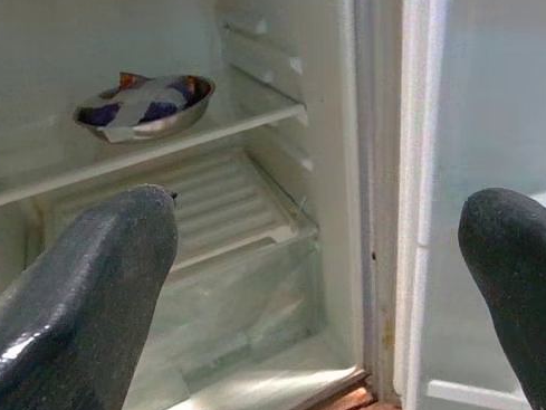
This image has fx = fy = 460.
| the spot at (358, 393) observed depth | 72.8cm |
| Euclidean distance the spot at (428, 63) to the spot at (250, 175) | 45.3cm |
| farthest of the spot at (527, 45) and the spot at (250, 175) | The spot at (250, 175) |
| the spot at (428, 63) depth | 29.9cm |
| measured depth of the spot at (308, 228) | 63.9cm |
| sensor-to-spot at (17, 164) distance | 49.4cm |
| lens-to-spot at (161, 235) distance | 9.2cm |
